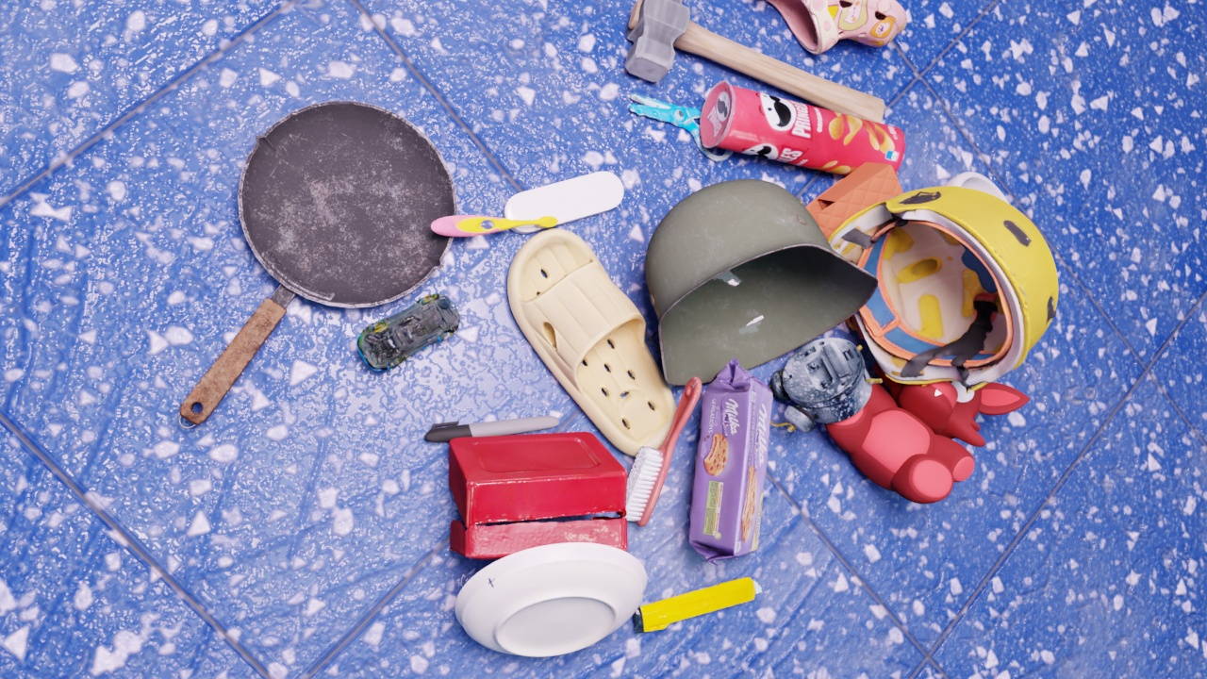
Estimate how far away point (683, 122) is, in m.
0.972
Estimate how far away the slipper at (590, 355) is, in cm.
88.8
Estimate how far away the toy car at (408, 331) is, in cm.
85.3
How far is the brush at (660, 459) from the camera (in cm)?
88.4
